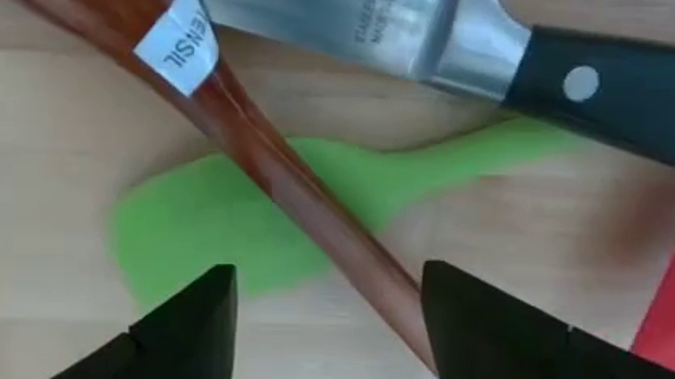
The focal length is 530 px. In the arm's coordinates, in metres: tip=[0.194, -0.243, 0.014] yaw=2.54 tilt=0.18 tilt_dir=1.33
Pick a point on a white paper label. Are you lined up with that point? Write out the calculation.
White paper label: pixel (177, 47)
Spot straight below the gripper: (318, 251)
Offset right in the image ≈ -0.025 m
Offset up in the image ≈ 0.049 m
Image right, in the arm's axes = (cos(yaw), sin(yaw)) = (cos(2.54), sin(2.54)) = (-0.824, 0.566)
Image up, in the arm's axes = (-sin(yaw), cos(yaw)) = (-0.566, -0.824)
Move = offset right × image right + offset up × image up = -0.025 × (-0.824, 0.566) + 0.049 × (-0.566, -0.824) = (-0.007, -0.055) m
New position = tip + move = (0.194, -0.243) + (-0.007, -0.055) = (0.187, -0.298) m
Distance to move = √((-0.007)² + (-0.055)²) = 0.055 m
Lined up (within 0.02 m)? 0.055 ≥ 0.02, so no
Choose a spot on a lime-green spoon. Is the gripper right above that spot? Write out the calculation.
Lime-green spoon: pixel (195, 221)
Spot straight below the gripper: (318, 251)
Offset right in the image ≈ -0.027 m
Offset up in the image ≈ 0.006 m
Image right, in the arm's axes = (cos(yaw), sin(yaw)) = (cos(2.54), sin(2.54)) = (-0.824, 0.566)
Image up, in the arm's axes = (-sin(yaw), cos(yaw)) = (-0.566, -0.824)
Move = offset right × image right + offset up × image up = -0.027 × (-0.824, 0.566) + 0.006 × (-0.566, -0.824) = (0.019, -0.020) m
New position = tip + move = (0.194, -0.243) + (0.019, -0.020) = (0.213, -0.263) m
Distance to move = √(0.019² + (-0.020)²) = 0.028 m
Lined up (within 0.02 m)? 0.028 ≥ 0.02, so no
